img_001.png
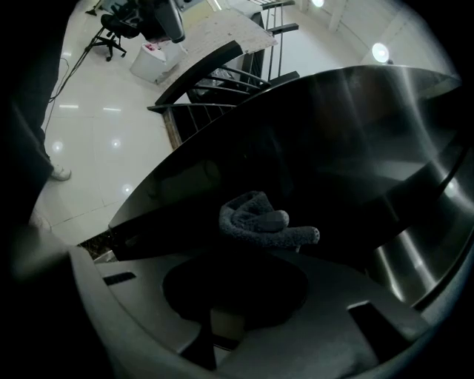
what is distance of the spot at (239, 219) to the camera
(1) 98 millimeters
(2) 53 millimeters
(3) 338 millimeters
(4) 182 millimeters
(1)
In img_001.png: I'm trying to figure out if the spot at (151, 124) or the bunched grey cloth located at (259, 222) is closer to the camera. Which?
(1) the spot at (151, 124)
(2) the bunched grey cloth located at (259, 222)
(2)
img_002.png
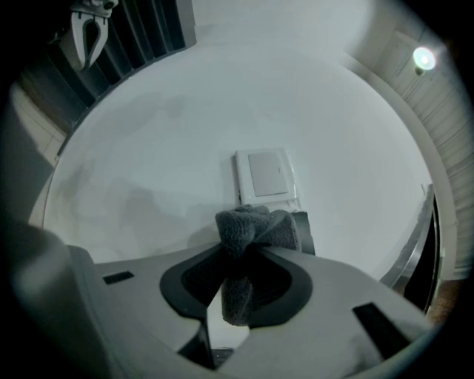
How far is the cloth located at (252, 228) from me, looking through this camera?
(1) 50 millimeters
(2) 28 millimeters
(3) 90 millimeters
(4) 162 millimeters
(3)
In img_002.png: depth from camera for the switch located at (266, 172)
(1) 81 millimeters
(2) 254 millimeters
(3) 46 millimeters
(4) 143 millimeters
(4)
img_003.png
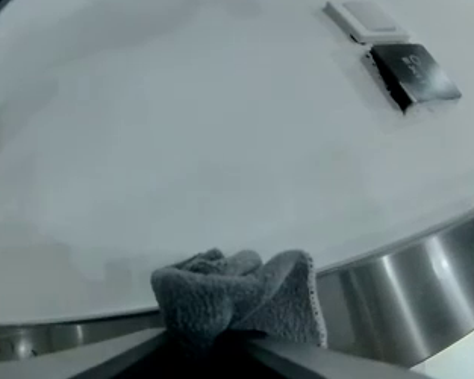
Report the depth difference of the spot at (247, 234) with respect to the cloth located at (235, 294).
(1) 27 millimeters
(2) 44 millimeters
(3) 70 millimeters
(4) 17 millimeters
(3)
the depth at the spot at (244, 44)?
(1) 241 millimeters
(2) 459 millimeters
(1)
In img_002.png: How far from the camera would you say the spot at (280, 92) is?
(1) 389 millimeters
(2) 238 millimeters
(2)
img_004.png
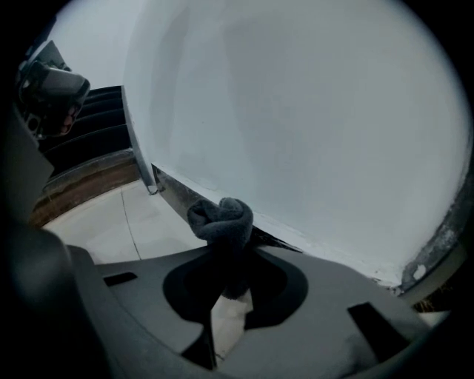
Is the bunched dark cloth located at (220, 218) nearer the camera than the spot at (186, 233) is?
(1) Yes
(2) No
(1)
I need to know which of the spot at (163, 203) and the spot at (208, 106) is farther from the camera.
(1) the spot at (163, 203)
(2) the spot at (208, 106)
(1)
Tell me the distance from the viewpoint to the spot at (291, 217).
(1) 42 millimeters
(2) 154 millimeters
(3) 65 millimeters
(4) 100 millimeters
(4)
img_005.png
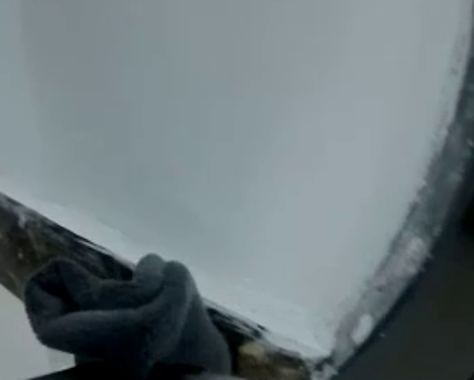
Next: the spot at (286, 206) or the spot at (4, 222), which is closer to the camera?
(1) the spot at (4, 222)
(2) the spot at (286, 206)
(2)
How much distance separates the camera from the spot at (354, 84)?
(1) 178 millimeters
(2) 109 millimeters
(2)
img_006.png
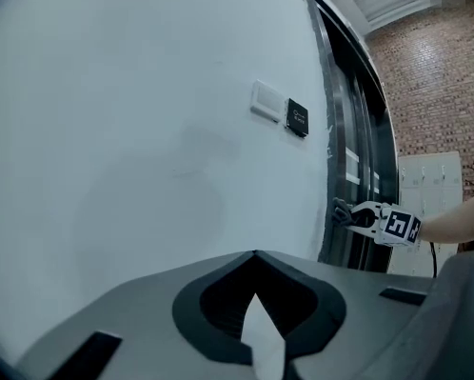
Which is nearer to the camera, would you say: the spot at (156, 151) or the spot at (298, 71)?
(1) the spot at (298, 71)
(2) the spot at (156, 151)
(2)
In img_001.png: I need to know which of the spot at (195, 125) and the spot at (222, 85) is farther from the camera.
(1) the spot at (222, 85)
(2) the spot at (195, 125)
(1)
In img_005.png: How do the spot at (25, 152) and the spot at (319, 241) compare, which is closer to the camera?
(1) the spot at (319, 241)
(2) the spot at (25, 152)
(1)
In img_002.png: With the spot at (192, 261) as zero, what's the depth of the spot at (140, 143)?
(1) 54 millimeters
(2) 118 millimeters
(2)
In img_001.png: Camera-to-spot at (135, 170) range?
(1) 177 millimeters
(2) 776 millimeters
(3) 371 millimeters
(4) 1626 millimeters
(2)
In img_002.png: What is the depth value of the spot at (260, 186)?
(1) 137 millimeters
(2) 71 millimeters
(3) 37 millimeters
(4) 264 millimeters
(1)
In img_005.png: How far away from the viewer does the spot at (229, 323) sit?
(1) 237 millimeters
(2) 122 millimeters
(2)
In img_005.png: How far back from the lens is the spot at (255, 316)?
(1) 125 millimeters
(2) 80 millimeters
(1)
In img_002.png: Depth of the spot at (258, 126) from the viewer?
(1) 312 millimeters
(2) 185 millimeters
(2)
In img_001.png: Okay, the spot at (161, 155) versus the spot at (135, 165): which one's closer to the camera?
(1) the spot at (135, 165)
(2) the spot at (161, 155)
(1)
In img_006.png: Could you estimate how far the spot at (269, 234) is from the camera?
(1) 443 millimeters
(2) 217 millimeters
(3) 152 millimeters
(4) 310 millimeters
(4)
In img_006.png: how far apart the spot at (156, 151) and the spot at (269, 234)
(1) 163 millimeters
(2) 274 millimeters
(2)
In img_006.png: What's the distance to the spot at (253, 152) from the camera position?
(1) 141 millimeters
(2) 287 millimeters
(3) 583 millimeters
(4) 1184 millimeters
(2)
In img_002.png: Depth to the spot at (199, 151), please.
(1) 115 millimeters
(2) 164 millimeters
(2)
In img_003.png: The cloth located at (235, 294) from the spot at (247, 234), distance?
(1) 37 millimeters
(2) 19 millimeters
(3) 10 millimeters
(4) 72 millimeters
(4)
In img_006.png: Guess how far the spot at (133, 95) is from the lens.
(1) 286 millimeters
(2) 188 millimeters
(2)
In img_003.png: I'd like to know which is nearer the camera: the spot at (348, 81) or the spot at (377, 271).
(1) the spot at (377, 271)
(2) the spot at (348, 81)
(1)
